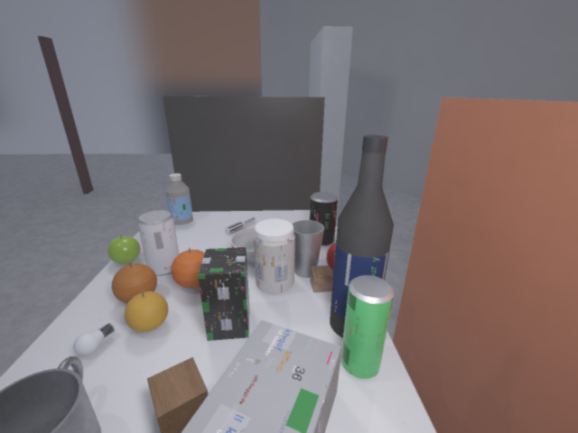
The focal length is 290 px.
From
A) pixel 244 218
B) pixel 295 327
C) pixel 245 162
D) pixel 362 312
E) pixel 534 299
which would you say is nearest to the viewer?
pixel 362 312

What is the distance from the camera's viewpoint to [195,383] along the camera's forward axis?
321 millimetres

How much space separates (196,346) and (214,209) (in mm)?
796

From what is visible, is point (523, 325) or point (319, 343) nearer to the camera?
point (319, 343)

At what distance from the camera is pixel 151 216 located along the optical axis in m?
0.57

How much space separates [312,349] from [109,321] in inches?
13.96

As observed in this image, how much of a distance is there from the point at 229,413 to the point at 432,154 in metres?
0.87

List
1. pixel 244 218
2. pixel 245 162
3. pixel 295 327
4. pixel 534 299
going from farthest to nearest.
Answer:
pixel 245 162 → pixel 244 218 → pixel 534 299 → pixel 295 327

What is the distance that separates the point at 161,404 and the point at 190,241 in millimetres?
469

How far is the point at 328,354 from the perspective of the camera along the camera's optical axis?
1.071 ft

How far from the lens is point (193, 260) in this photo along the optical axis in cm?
53.0

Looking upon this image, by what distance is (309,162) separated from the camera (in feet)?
3.68

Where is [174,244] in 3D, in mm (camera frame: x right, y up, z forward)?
(-235, -59, 594)

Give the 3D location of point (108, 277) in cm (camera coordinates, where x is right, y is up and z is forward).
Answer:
(-36.8, -12.5, 58.9)

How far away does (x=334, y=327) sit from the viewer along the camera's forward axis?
17.98 inches

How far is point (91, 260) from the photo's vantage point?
1.84 m

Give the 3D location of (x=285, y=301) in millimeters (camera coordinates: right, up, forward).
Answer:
(-6, -155, 525)

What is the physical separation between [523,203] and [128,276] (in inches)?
29.29

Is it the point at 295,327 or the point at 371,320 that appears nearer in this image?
the point at 371,320

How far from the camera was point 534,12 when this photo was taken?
1928mm

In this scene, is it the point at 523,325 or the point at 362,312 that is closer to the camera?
the point at 362,312

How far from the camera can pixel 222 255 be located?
438mm

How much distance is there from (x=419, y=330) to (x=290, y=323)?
69.9 cm
